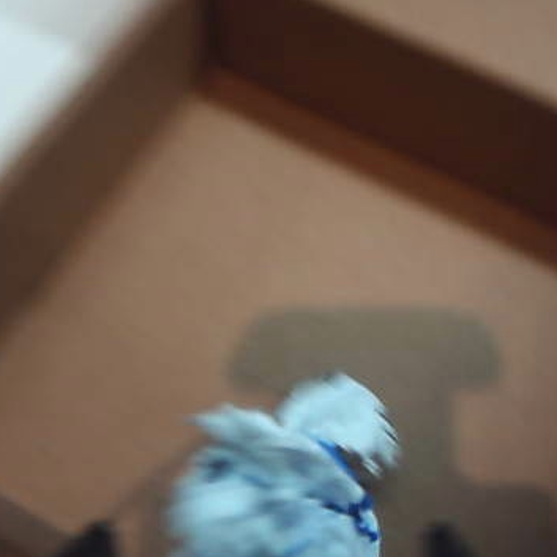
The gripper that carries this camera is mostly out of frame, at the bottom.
Would a 40 centimetres advance of the TCP along its approach vector fall short of the box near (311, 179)?
A) Yes B) No
B)
